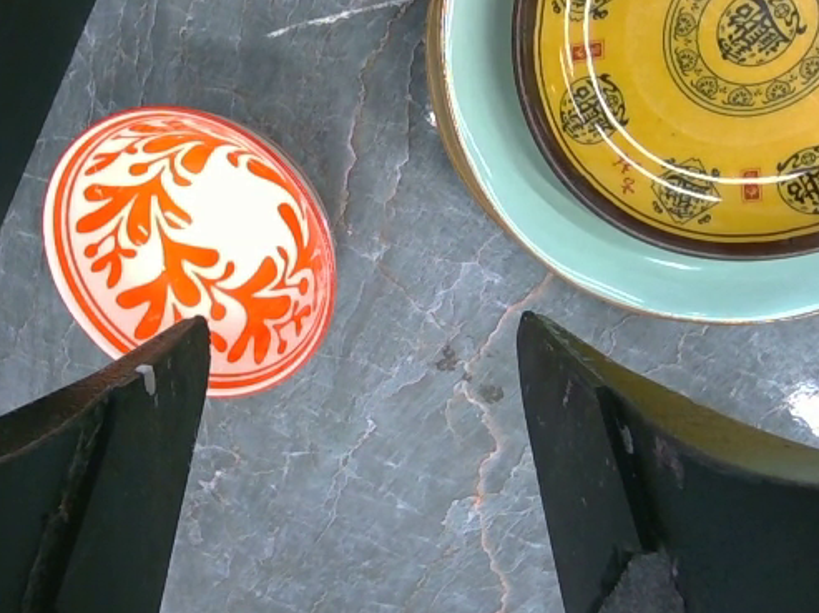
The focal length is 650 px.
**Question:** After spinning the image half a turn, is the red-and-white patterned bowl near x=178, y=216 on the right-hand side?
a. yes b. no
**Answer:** a. yes

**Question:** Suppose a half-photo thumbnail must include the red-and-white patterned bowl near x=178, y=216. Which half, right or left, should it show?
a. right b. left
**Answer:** b. left

